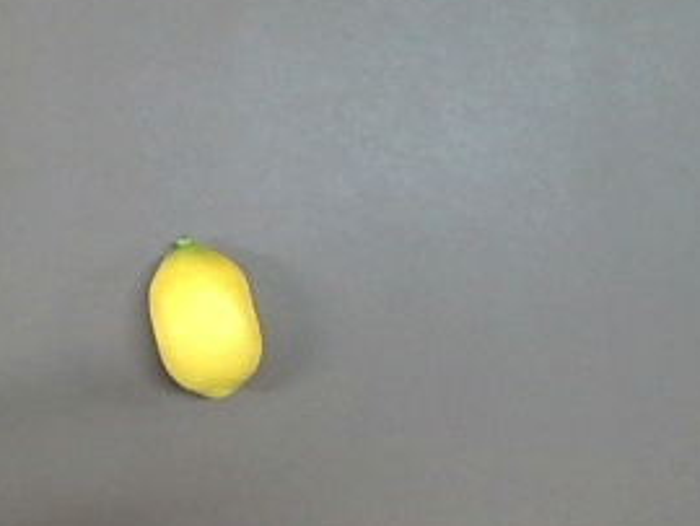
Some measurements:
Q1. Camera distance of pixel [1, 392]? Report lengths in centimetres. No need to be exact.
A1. 59

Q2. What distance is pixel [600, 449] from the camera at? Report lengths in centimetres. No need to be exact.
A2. 63

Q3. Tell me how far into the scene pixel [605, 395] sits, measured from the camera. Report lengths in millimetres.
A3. 628

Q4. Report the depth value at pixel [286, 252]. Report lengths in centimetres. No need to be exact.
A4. 61

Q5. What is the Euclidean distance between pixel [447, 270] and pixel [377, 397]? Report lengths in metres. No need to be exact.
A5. 0.09

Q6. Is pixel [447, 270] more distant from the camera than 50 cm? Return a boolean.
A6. true

